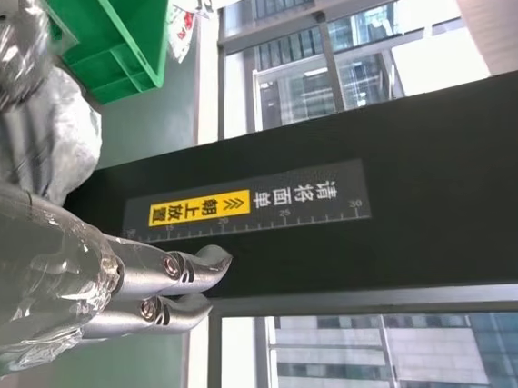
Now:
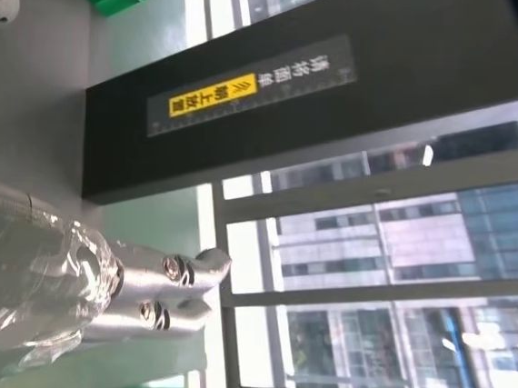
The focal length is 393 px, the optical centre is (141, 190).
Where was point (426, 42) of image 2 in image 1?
[456, 182]
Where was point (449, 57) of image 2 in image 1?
[486, 205]
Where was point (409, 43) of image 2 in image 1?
[434, 180]
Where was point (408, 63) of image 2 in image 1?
[434, 204]
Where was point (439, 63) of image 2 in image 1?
[473, 210]
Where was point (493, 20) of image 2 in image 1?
out of view
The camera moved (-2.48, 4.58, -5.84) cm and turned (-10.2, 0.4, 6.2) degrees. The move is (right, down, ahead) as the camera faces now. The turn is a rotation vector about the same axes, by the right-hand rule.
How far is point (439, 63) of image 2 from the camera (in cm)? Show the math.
Match in image 1: (473, 210)
Lens distortion: too large to triangulate
Depth ≈ 30.4 cm
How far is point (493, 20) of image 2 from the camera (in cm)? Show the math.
Match in image 1: out of view, so can't triangulate
Depth ≈ 29.4 cm
